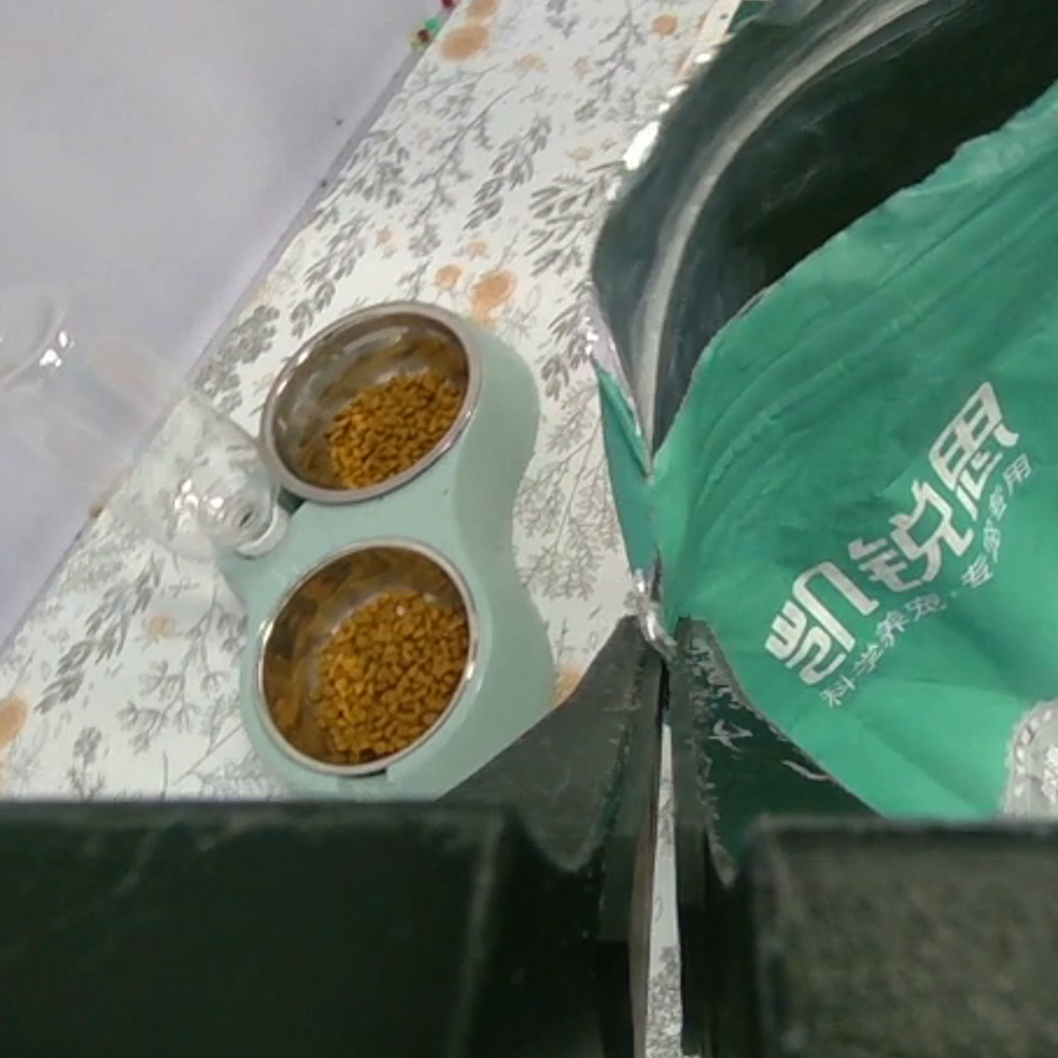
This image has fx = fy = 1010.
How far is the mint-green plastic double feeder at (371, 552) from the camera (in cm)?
53.5
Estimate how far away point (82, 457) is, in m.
0.431
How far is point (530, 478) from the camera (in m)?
0.575
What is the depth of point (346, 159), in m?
0.745
